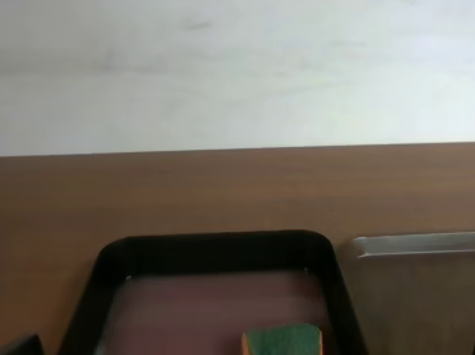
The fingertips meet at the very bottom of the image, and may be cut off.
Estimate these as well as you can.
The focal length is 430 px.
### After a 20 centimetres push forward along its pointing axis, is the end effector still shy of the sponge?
no

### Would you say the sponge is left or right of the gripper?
right

